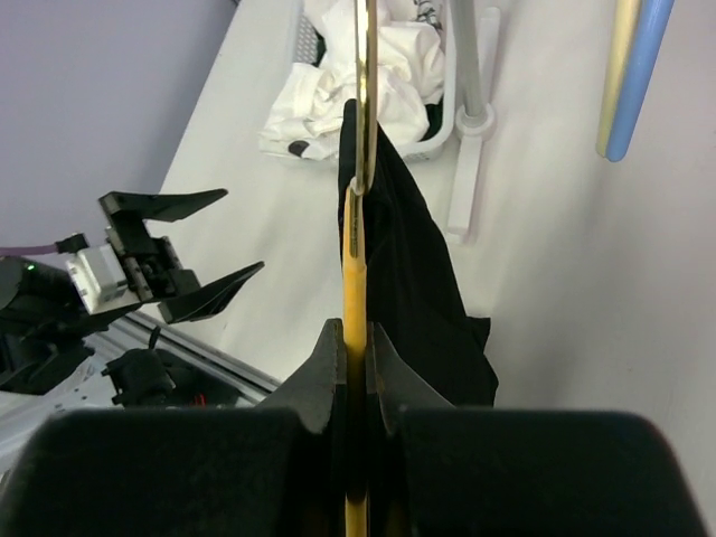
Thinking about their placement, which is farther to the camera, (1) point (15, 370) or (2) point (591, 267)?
(2) point (591, 267)

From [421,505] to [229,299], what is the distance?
1.599ft

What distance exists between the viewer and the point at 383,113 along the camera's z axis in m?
0.581

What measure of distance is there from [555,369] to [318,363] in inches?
20.16

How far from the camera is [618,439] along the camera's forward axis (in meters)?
0.032

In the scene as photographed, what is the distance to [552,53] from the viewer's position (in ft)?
2.066

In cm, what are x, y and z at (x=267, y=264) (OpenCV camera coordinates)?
(-15.9, -1.5, 73.9)

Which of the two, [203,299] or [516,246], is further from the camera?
[516,246]

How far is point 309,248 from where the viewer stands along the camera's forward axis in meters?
0.714

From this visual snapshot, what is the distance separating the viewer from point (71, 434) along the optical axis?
0.033m

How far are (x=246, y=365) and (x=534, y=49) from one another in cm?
65.6

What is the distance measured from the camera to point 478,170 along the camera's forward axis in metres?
0.619

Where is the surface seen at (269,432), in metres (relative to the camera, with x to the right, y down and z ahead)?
(-0.007, 0.012, 0.033)

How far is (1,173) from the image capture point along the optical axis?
2.231 ft

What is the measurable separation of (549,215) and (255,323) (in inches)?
18.75

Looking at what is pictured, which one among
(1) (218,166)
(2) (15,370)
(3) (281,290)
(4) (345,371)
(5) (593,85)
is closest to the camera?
(4) (345,371)

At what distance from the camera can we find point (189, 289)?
1.554 ft

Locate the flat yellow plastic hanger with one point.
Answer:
(354, 263)
